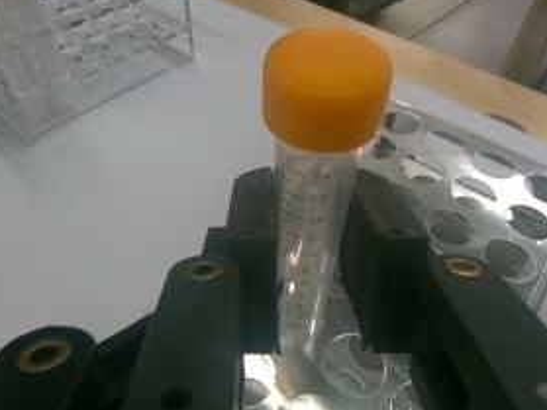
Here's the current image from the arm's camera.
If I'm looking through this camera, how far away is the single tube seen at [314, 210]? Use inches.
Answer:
3.3
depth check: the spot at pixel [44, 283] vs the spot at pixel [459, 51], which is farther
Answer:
spot at pixel [459, 51]
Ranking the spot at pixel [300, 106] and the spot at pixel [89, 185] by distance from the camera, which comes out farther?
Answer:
spot at pixel [89, 185]
